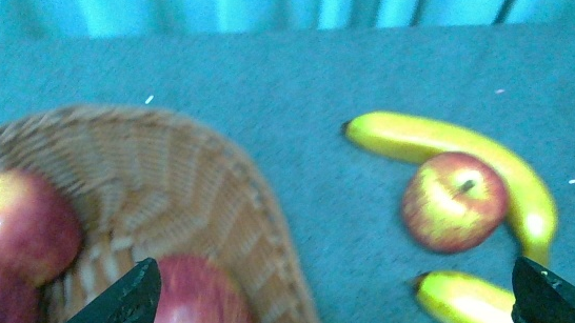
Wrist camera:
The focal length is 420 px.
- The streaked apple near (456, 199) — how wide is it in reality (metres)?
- 0.07 metres
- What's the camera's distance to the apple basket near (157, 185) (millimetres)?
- 319 millimetres
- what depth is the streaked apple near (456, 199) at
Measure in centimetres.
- 28 centimetres
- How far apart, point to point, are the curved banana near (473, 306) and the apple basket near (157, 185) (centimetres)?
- 24 centimetres
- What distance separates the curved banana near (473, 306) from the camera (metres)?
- 0.26 metres
